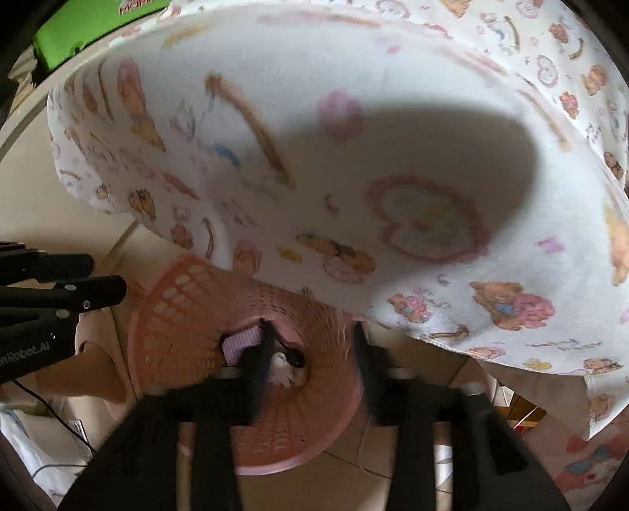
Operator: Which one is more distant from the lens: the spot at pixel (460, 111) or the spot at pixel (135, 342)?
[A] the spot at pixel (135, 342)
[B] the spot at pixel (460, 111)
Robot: [A]
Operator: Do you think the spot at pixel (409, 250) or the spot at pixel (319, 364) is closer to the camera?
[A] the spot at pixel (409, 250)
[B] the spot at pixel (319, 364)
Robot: [A]
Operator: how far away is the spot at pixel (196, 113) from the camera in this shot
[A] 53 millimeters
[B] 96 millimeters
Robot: [A]
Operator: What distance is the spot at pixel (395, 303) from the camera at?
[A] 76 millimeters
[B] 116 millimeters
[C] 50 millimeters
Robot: [B]
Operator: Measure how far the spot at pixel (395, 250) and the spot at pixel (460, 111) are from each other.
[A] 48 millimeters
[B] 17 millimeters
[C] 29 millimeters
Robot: [A]
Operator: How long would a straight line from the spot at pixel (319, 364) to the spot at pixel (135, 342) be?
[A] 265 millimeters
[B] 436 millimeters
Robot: [A]
